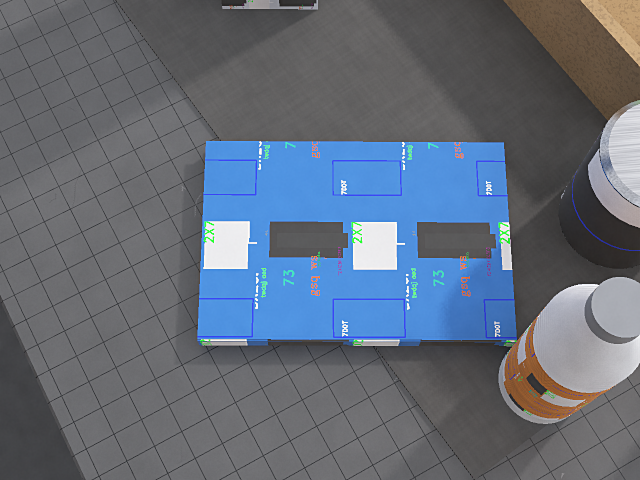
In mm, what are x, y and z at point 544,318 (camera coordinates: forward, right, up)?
(521, 118, -41)

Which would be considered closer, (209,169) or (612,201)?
(612,201)

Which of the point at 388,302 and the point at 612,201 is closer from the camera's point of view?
the point at 612,201

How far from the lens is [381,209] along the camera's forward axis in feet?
2.17

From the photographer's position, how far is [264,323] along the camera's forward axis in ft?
2.08

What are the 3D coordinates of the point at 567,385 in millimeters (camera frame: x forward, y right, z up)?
(525, 131, -77)

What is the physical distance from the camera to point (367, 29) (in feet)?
2.37

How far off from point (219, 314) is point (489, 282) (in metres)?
0.18

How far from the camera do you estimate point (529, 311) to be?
2.141 ft

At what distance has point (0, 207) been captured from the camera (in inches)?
26.64

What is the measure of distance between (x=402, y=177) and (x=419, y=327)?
0.343ft

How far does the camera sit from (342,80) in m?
0.71

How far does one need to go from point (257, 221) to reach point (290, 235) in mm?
24

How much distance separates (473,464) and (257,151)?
25.0cm

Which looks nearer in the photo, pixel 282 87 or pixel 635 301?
pixel 635 301

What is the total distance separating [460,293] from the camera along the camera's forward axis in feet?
2.11

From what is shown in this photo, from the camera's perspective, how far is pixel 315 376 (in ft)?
2.10
